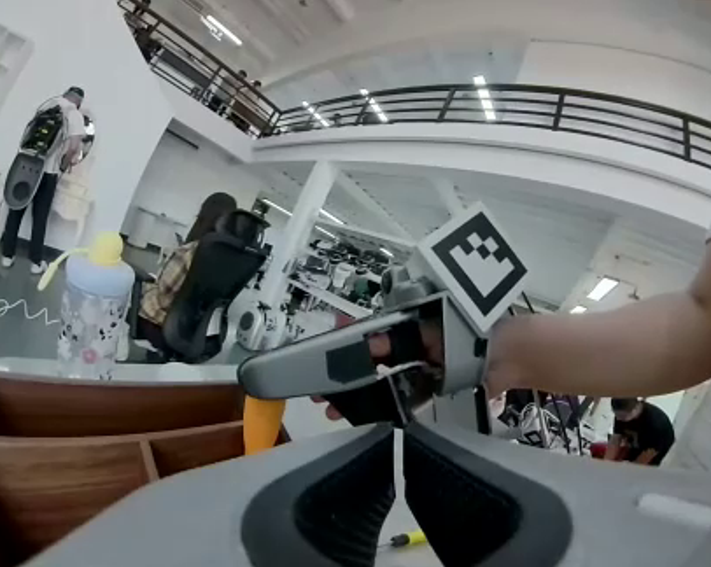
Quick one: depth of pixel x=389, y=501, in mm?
92

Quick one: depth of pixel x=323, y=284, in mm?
3452

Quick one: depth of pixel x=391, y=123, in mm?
3123

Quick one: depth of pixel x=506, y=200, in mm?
2787

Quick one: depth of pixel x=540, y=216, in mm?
2666

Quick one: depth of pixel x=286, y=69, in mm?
4582

